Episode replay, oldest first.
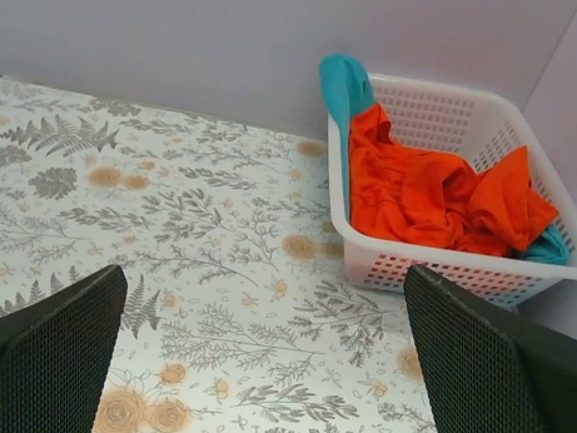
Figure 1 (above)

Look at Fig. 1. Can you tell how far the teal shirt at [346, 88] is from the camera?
Approx. 638 mm.

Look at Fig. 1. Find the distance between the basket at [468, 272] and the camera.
Approx. 465 mm.

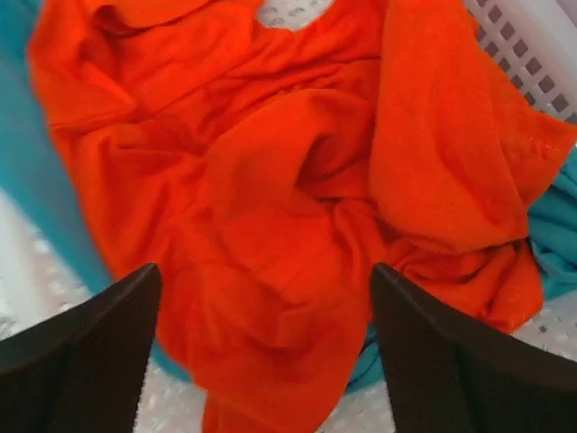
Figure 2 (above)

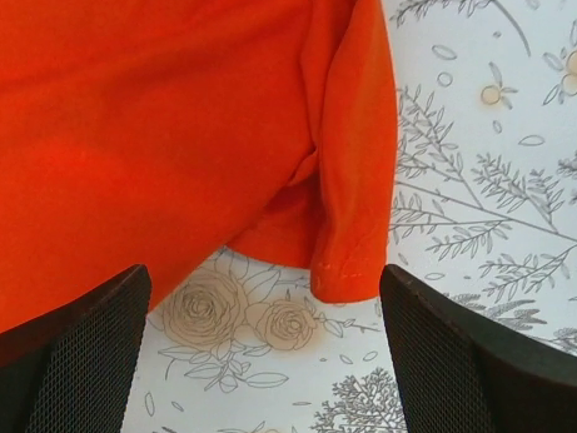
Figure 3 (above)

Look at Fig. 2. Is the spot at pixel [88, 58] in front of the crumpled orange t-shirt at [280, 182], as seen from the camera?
No.

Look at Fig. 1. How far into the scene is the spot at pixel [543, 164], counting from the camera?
Approx. 588 mm.

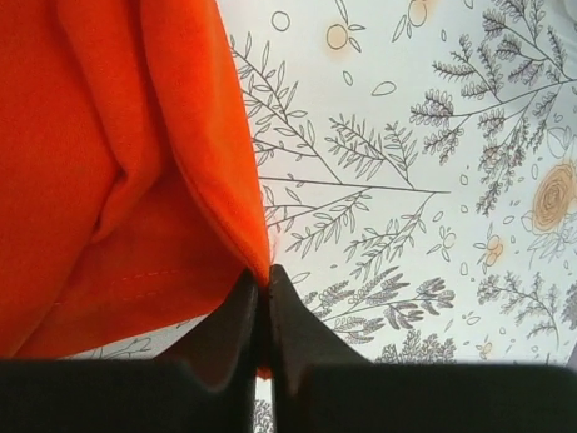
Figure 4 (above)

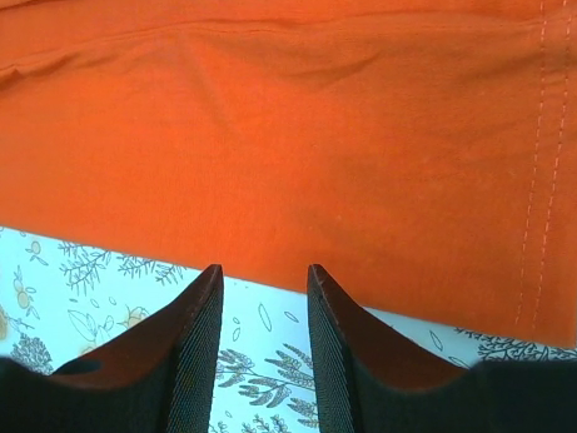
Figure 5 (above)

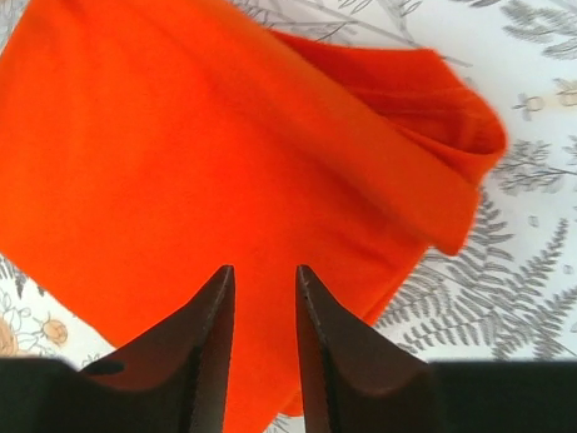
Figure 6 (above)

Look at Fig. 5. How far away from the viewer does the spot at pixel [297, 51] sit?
Approx. 184 mm.

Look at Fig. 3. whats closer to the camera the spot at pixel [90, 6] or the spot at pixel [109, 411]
The spot at pixel [109, 411].

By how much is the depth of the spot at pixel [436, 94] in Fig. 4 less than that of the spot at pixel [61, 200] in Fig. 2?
36 mm.

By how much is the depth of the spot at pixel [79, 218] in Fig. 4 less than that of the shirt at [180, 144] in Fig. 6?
103 mm.

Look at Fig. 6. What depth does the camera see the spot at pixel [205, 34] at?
Approx. 192 mm.

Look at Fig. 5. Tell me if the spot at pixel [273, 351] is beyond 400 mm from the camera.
No.

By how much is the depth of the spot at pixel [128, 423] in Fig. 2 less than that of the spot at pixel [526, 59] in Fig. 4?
105 mm.

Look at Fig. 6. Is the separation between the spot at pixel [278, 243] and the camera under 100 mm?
No.

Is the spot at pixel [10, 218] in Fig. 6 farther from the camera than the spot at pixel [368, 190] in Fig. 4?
Yes.

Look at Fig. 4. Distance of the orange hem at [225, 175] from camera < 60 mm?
No.

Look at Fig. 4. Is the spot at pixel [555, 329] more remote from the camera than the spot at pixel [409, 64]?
Yes.

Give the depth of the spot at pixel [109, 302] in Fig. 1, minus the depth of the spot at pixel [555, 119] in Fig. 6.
-73 mm.

